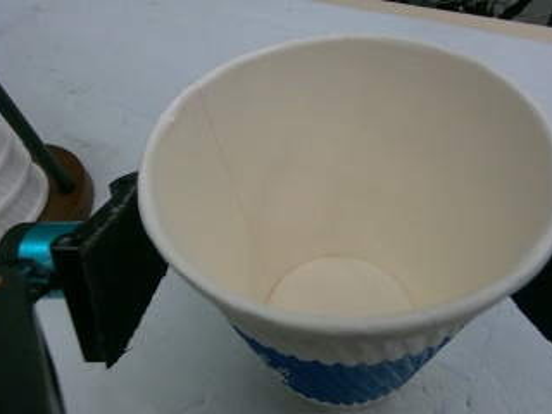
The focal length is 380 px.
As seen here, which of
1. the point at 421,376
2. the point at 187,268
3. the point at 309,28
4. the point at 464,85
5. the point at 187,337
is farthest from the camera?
the point at 309,28

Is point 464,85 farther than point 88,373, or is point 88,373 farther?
point 88,373

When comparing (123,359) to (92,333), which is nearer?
(92,333)

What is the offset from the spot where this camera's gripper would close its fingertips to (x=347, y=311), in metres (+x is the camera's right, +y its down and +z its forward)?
(0.009, 0.027, 0.006)

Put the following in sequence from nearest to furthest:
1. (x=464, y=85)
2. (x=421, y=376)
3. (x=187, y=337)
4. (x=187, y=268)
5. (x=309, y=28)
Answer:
1. (x=187, y=268)
2. (x=464, y=85)
3. (x=421, y=376)
4. (x=187, y=337)
5. (x=309, y=28)

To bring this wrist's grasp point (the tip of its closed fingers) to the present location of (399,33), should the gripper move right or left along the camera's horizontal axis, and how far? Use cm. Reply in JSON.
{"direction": "right", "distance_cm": 8.3}

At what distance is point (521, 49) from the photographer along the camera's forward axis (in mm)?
252

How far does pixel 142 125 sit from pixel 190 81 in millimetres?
54

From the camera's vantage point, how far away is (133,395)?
0.428ft

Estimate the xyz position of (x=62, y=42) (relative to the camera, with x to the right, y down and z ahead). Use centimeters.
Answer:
(-19.4, -15.0, 34.8)

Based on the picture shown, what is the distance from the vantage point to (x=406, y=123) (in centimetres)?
8.9

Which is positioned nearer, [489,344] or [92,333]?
[92,333]

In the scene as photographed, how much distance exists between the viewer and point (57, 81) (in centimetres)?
29.4

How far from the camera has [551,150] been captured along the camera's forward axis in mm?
60

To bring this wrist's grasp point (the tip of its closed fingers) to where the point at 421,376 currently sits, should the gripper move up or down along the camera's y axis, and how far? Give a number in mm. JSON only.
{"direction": "down", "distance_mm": 50}

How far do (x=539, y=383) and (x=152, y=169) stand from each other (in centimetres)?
13.4

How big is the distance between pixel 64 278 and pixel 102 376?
8.9cm

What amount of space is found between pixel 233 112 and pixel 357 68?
31mm

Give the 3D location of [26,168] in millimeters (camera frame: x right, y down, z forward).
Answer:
(-115, -18, 177)

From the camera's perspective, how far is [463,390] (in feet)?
0.390

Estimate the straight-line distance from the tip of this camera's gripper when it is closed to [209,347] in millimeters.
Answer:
65

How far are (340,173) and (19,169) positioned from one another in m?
0.148

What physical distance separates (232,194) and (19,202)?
0.128 metres

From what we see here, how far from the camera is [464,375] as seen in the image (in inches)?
4.79

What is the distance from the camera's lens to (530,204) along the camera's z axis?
6.2cm

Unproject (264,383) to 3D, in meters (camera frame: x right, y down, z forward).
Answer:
(-0.004, 0.060, 0.128)

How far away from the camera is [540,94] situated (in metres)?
0.217
